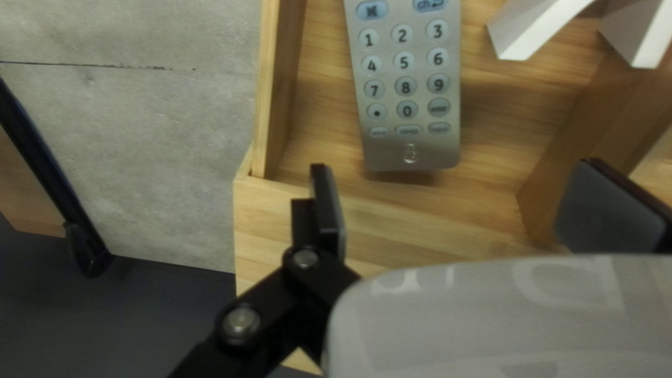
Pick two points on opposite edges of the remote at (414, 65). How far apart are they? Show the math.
Real size ≈ 4.9 cm
Endpoints: (351, 65), (459, 65)
Size in the image = 459 - 351 = 108 px
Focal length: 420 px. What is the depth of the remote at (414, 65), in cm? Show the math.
Distance = focal length · real size / size in the image = 420 · 4.9 / 108 = 19.1 cm
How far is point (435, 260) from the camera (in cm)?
20.5
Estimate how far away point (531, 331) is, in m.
0.068
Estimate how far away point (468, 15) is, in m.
0.199
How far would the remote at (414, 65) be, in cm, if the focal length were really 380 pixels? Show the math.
Distance = focal length · real size / size in the image = 380 · 4.9 / 108 = 17.2 cm
